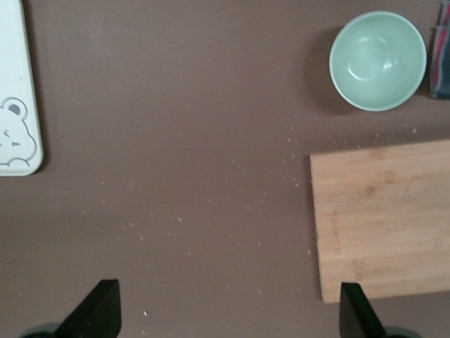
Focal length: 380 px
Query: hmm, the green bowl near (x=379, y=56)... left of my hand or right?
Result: Right.
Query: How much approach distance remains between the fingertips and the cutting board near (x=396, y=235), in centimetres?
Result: 37.6 centimetres.
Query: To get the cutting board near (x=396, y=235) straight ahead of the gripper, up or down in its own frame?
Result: Down.
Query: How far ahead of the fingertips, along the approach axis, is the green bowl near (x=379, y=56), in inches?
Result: 13.8 inches.
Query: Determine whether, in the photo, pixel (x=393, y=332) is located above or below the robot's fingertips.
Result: Below.
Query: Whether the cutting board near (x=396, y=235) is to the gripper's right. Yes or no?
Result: Yes.
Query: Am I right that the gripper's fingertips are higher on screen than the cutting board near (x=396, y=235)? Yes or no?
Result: No.
